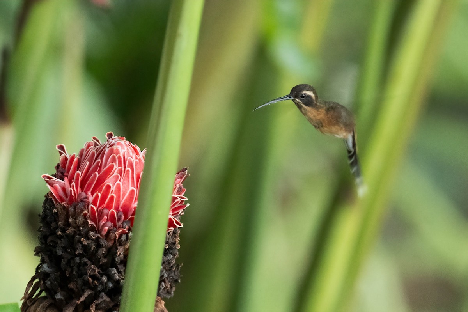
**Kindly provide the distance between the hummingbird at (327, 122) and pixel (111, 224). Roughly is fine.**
Approx. 6 inches.

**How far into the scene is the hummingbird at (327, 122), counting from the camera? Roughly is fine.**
Approx. 20 inches.

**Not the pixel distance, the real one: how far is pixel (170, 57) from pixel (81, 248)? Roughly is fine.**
Approx. 5 inches.

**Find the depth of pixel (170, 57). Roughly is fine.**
Approx. 17 inches.

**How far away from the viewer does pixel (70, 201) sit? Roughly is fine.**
Approx. 19 inches.

